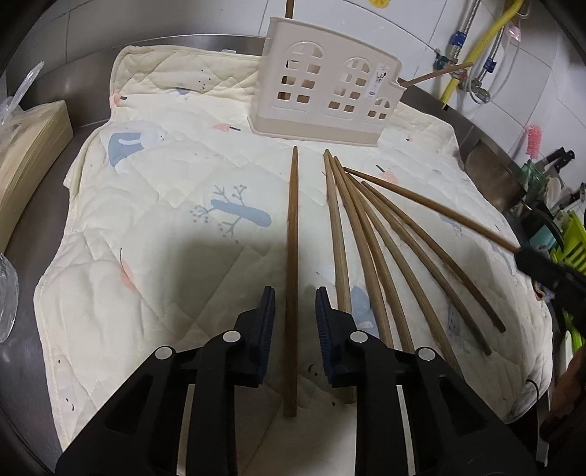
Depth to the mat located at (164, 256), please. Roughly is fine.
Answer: 124 mm
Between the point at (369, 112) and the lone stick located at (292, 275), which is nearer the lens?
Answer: the lone stick located at (292, 275)
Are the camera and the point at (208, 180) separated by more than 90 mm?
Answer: yes
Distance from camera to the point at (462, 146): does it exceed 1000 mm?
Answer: no
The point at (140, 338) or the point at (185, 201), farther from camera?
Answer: the point at (185, 201)
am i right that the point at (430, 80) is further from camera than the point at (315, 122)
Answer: yes
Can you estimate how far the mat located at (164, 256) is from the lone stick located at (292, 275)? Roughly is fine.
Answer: 82 mm
